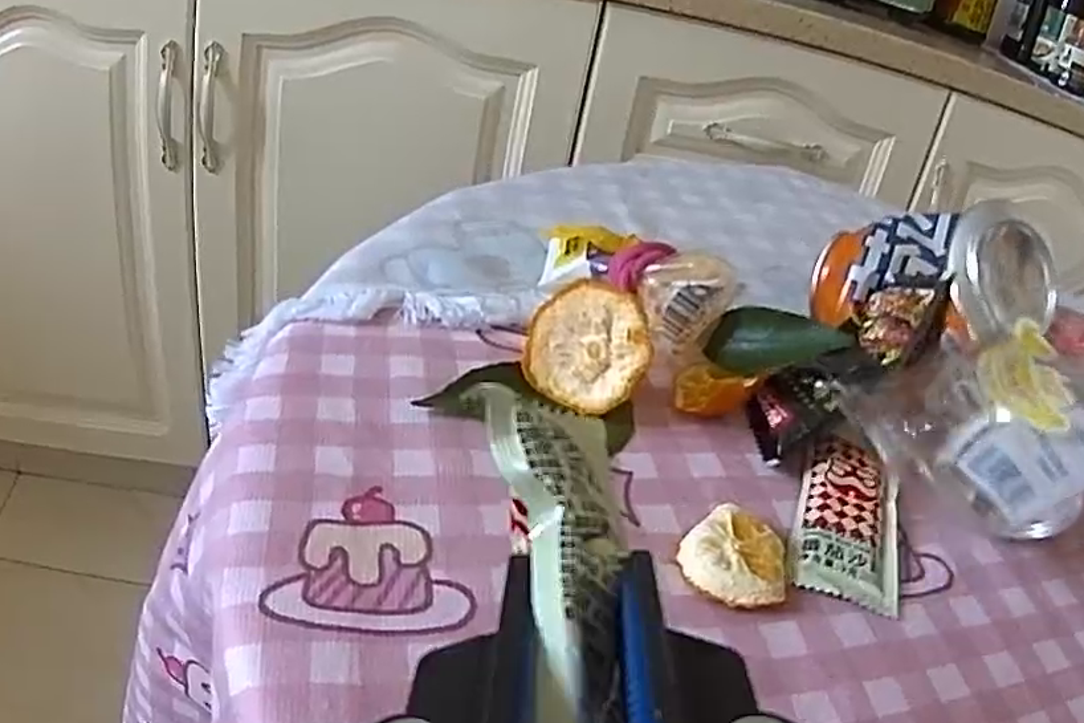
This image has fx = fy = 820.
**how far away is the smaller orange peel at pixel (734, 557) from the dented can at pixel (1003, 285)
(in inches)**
About 4.8 in apart.

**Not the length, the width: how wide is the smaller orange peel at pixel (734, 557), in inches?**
Approximately 1.3 in.

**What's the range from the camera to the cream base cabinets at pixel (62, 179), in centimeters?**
Roughly 77.5 cm.

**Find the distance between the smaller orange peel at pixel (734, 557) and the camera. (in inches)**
Around 8.9 in.

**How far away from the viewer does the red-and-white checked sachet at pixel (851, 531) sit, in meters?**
0.253 m.

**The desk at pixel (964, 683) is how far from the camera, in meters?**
The desk at pixel (964, 683) sits about 0.210 m away.

